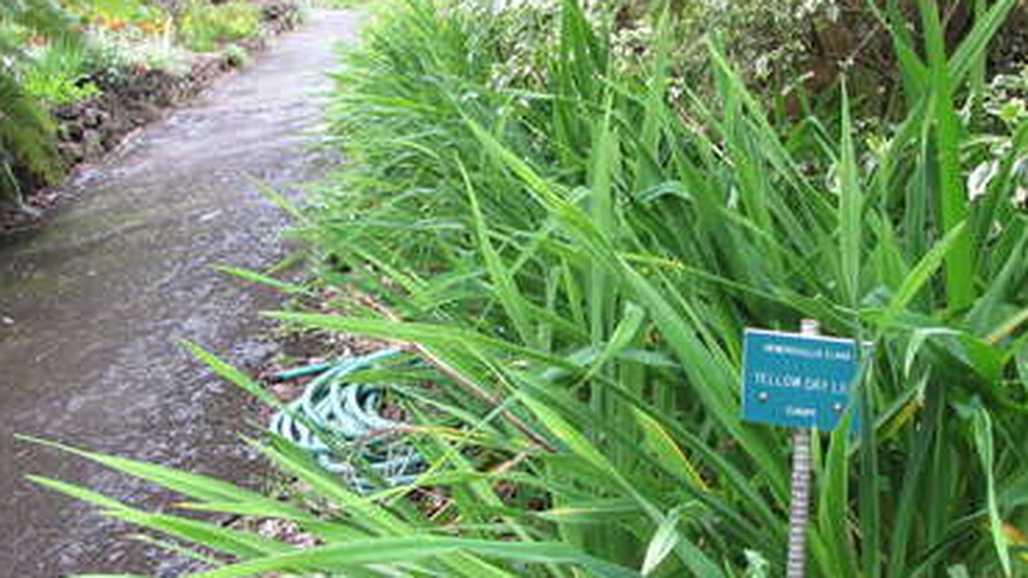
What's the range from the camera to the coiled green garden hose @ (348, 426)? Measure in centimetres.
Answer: 261.7 centimetres.
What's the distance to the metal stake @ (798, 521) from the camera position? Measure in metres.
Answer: 1.437 metres.
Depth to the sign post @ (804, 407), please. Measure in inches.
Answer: 56.6 inches.
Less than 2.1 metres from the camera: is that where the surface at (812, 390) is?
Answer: Yes.
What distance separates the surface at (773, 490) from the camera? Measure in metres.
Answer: 1.556 metres.
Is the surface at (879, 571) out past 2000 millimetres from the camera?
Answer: No.
